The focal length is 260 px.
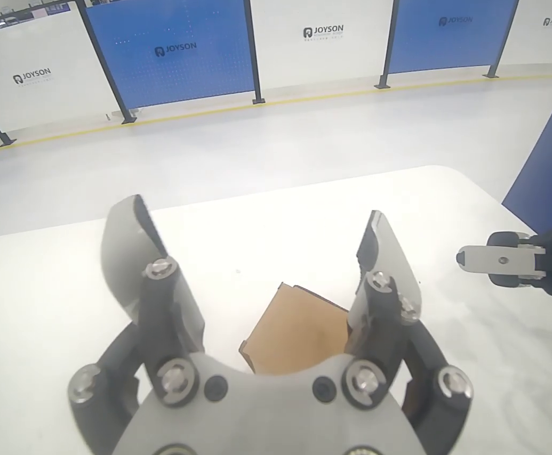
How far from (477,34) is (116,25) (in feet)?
12.135

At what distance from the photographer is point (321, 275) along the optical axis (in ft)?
1.216

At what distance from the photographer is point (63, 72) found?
7.541 ft

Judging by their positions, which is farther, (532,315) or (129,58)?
(129,58)

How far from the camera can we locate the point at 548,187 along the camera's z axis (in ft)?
1.395

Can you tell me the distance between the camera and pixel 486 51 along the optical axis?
2662mm

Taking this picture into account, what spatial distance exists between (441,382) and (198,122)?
9.437ft

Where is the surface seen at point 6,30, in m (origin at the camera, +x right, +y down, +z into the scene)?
(-2.489, -1.799, 1.960)

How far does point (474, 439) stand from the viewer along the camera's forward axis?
22.7cm

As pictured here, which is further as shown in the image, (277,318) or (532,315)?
(532,315)

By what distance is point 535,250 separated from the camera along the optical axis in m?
0.174

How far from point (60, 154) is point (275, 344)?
3104 mm

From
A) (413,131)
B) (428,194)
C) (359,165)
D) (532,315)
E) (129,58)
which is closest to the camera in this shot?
(532,315)

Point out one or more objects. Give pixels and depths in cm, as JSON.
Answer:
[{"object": "carton", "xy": [298, 331], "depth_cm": 23.7}, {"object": "table", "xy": [21, 304], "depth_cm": 36.5}]

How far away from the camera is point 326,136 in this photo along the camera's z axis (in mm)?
2161

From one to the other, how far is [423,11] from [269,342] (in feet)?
11.245

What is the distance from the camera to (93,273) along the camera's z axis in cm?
40.3

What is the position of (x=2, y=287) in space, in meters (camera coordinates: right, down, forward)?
(-0.447, 0.100, 0.389)
